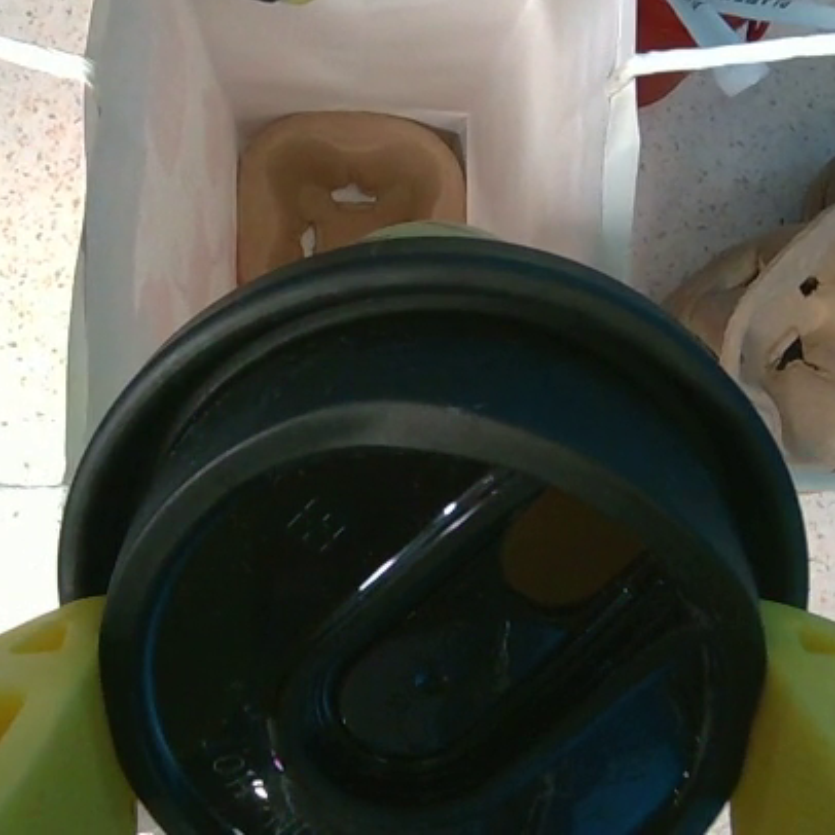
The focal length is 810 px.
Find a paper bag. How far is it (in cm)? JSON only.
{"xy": [490, 27], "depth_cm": 26.9}
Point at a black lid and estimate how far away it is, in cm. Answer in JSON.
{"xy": [441, 521], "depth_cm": 7.8}
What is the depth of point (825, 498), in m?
0.435
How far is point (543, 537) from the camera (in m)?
0.078
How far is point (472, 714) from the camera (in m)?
0.085
